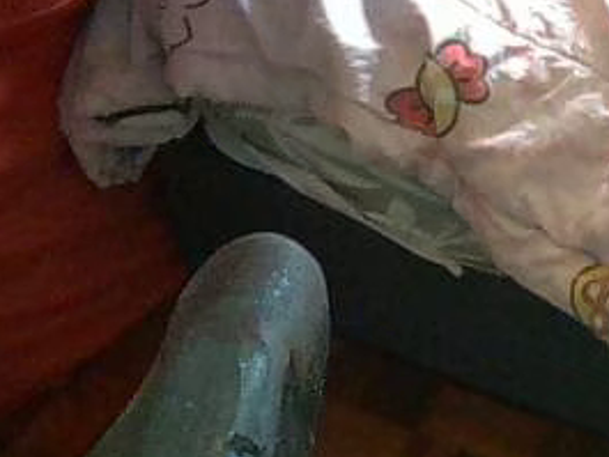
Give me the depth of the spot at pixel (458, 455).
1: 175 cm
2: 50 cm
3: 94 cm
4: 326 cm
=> 3
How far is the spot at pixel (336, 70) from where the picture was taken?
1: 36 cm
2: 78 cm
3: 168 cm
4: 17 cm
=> 2
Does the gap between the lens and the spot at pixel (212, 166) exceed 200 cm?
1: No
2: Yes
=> 1
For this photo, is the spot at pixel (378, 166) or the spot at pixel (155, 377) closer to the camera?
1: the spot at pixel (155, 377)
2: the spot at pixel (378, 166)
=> 1
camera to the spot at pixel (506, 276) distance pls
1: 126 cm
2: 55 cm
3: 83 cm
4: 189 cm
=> 3
